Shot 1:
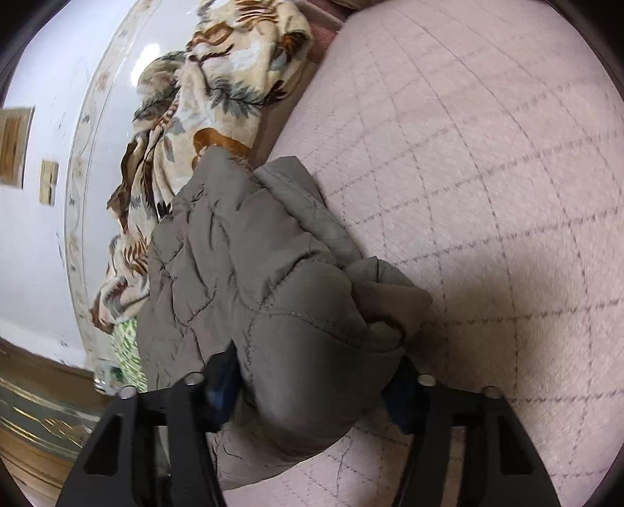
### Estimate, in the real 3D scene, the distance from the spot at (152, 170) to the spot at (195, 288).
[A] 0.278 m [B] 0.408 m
[B]

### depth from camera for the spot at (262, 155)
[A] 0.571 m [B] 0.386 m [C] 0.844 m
[B]

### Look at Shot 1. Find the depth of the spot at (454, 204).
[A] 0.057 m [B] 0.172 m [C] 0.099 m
[C]

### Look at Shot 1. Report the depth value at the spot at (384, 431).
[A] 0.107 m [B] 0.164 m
[A]

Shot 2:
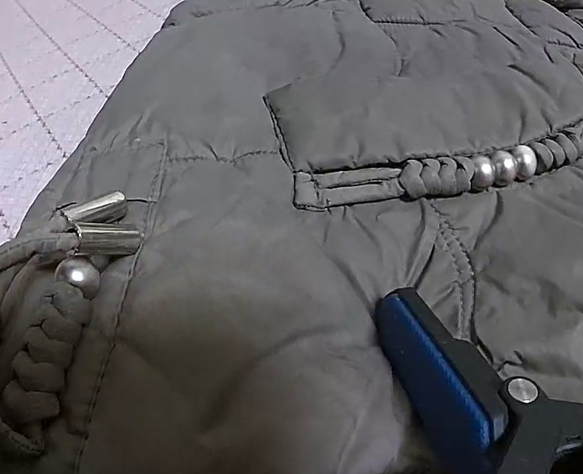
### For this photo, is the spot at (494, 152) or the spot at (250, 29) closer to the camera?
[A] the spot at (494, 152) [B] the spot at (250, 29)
[A]

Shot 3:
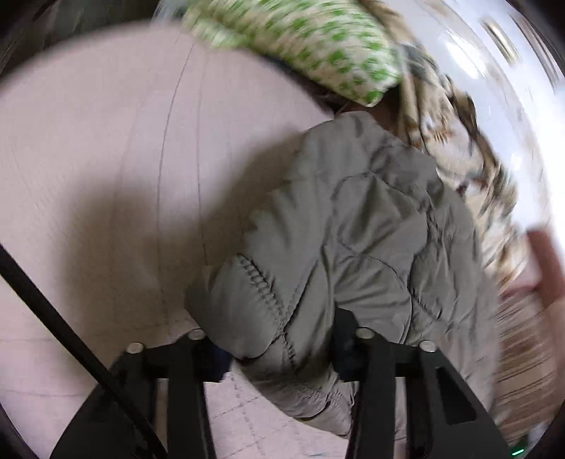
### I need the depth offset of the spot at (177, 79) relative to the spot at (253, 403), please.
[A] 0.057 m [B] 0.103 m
[B]

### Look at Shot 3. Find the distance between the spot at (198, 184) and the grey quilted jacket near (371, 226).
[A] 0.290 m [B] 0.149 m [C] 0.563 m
[B]

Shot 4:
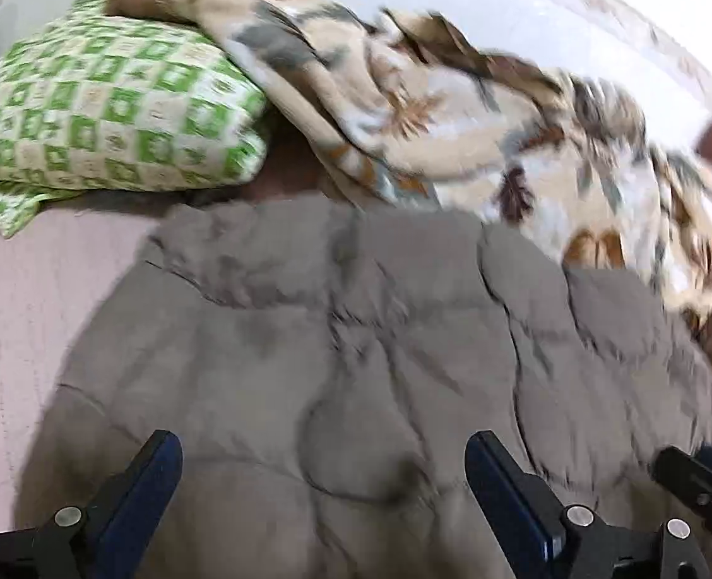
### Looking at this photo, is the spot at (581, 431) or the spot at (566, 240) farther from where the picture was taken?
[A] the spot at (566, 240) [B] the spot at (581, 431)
[A]

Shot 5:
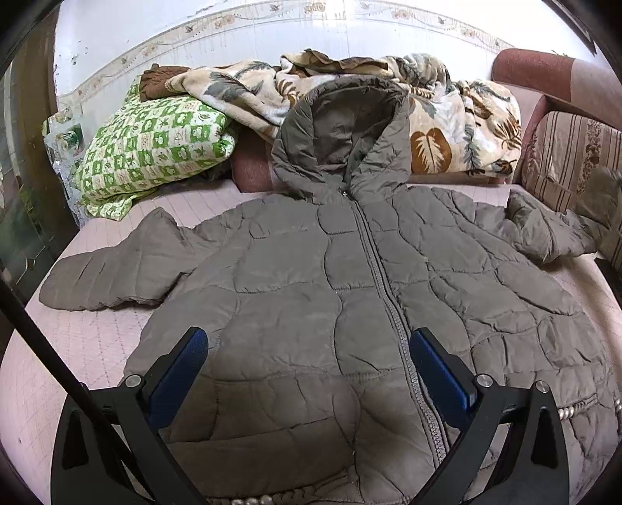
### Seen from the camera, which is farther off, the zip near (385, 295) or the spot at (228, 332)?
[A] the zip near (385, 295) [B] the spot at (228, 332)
[A]

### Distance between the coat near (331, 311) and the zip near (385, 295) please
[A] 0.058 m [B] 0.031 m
[A]

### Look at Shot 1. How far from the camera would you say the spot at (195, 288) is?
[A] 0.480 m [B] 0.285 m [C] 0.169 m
[C]

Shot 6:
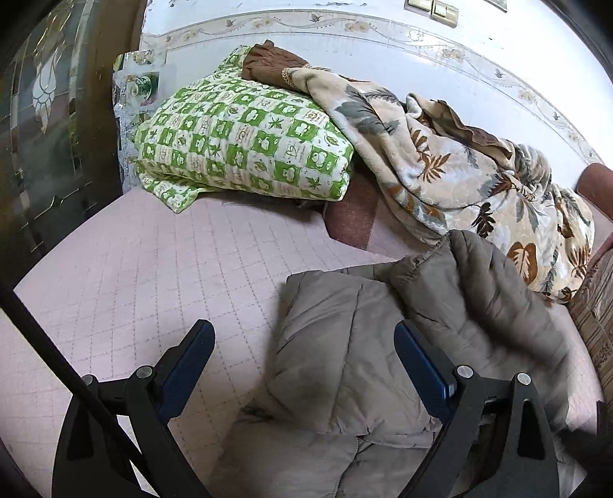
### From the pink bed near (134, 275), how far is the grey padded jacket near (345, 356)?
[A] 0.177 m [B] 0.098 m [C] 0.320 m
[C]

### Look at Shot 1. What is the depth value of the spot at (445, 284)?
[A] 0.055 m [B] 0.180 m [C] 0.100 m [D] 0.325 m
[C]

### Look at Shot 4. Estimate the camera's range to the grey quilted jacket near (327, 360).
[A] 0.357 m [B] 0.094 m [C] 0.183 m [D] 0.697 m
[C]

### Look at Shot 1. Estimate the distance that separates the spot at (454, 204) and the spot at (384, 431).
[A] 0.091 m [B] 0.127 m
[B]

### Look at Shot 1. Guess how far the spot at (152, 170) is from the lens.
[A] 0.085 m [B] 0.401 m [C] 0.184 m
[B]

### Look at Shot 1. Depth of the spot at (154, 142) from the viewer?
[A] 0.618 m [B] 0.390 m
[B]

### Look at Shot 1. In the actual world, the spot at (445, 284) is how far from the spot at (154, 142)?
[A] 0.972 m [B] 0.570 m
[B]

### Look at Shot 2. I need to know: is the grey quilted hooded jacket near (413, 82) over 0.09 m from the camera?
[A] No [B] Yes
[B]

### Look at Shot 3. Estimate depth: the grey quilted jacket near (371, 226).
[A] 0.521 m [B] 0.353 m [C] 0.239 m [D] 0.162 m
[D]

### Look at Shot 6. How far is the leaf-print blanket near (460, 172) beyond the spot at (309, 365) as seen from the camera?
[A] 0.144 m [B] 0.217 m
[B]

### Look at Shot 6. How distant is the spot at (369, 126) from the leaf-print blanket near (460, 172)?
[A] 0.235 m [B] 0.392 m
[A]

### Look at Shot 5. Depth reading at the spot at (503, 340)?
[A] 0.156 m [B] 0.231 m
[A]

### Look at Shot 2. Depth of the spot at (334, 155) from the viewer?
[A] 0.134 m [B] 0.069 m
[A]

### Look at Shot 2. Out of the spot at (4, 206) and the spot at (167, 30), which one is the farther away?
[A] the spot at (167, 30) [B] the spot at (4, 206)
[A]

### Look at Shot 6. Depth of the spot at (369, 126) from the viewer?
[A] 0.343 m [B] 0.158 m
[A]

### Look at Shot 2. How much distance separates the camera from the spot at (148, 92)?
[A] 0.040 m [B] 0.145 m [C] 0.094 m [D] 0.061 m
[B]

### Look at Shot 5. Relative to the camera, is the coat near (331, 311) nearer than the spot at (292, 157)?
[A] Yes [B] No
[A]

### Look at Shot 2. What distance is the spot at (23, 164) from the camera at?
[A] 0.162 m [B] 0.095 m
[A]

